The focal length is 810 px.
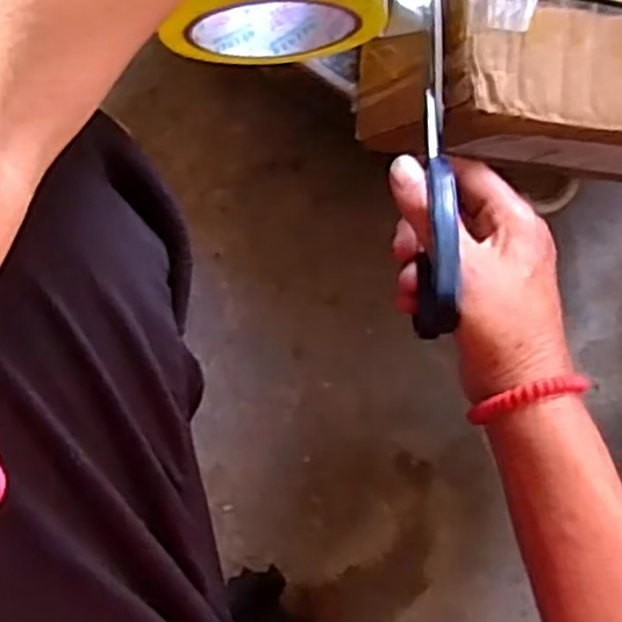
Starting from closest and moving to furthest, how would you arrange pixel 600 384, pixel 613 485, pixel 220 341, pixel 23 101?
pixel 23 101 < pixel 613 485 < pixel 220 341 < pixel 600 384

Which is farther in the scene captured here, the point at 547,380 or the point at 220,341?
the point at 220,341

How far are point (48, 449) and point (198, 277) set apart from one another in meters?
0.404

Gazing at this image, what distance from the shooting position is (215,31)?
16.27 inches

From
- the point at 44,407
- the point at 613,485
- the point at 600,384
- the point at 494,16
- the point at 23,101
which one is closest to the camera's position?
the point at 23,101

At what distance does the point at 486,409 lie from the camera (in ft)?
1.174

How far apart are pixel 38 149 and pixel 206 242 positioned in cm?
44.3

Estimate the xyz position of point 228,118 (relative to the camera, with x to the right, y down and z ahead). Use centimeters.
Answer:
(-6.1, -14.3, 58.6)

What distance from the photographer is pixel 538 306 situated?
355 mm

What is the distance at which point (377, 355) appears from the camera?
631mm

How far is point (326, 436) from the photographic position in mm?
624

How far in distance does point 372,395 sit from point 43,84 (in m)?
0.520

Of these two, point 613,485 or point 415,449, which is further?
point 415,449

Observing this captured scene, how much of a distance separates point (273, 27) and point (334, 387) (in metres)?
0.290

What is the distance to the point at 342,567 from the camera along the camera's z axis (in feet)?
2.064

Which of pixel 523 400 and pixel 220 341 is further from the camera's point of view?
pixel 220 341

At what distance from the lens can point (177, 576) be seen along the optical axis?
241 mm

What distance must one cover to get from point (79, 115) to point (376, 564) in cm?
54.7

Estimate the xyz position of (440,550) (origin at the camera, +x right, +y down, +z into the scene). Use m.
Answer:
(0.094, 0.177, 0.652)

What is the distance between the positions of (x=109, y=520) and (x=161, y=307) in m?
0.055

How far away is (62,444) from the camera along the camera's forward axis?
18.5cm

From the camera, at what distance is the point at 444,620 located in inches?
25.77

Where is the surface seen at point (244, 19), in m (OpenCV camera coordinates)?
(-0.036, -0.158, 0.425)
